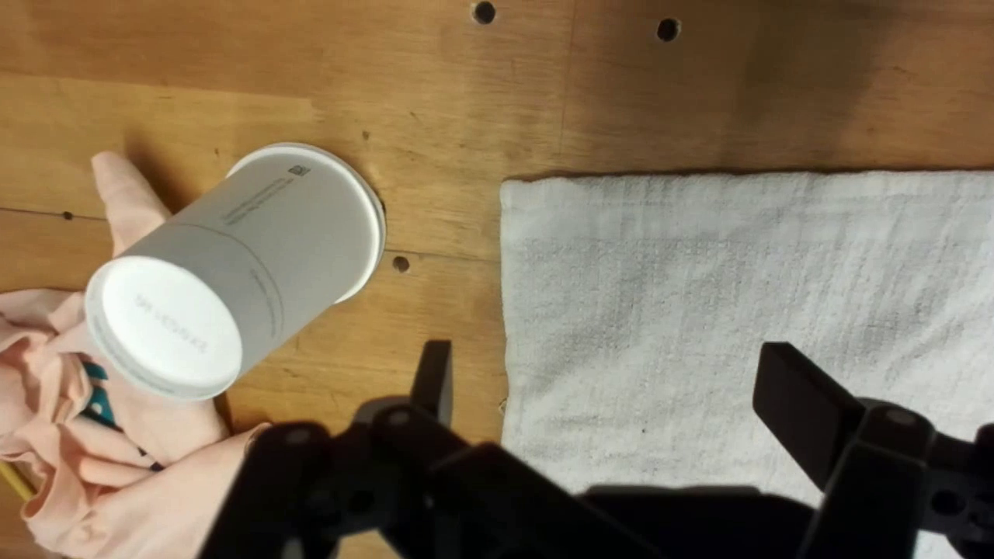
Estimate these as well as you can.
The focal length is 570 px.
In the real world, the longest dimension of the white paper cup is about 13.5 cm.
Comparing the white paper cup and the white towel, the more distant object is the white towel.
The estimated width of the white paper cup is 6.6 cm.
